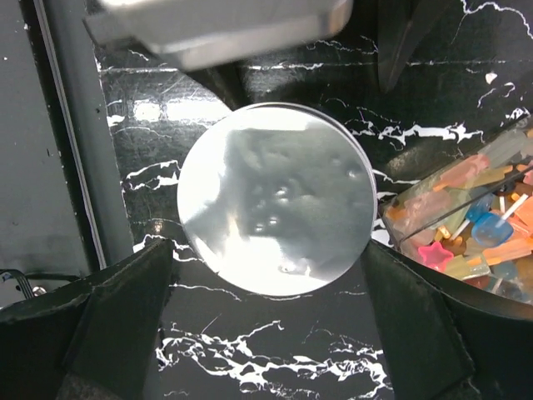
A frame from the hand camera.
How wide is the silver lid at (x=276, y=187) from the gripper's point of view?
85 mm, roughly.
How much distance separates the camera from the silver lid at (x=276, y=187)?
Estimated at 135 mm.
